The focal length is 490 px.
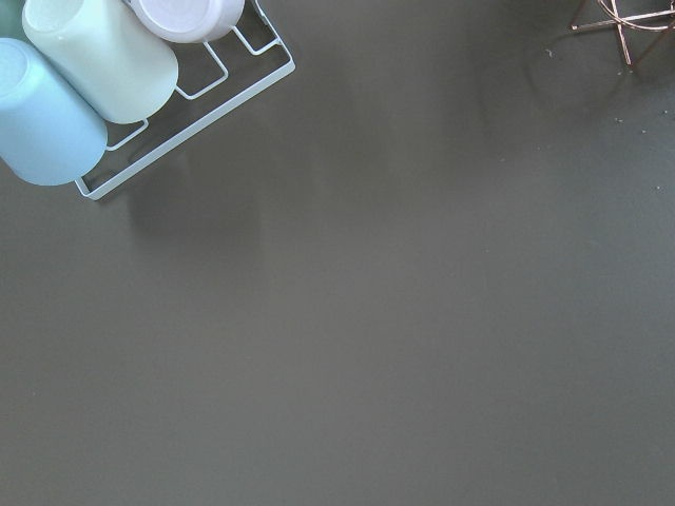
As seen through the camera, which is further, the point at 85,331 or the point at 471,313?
the point at 85,331

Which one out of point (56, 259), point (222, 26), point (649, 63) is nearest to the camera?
point (222, 26)

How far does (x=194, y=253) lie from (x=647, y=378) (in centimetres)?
38.8

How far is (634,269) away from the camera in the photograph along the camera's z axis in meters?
0.396

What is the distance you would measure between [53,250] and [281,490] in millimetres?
300

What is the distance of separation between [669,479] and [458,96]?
13.78 inches

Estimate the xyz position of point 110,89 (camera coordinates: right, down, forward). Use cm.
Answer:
(-15.8, -11.6, 33.9)

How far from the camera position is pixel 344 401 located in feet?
1.339

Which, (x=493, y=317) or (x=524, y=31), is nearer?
(x=493, y=317)

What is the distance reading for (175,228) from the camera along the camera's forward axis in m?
0.446

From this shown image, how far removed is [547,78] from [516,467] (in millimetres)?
326

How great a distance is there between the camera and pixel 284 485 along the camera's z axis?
405 mm

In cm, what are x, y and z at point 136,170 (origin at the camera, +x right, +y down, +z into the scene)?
(-18.7, -8.0, 45.5)

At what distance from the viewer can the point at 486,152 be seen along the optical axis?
0.423 metres

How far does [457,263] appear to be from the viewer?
1.355 ft

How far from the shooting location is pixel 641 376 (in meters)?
0.385

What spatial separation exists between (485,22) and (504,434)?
35.5cm

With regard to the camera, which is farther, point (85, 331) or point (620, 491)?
point (85, 331)

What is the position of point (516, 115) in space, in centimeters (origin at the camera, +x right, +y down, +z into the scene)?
(15.4, -12.2, 42.4)

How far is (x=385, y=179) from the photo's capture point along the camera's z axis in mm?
429

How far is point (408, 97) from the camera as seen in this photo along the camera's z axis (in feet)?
1.434

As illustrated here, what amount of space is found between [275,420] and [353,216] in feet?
0.608

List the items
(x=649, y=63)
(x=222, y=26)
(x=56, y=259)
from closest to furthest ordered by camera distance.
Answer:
(x=222, y=26) → (x=649, y=63) → (x=56, y=259)
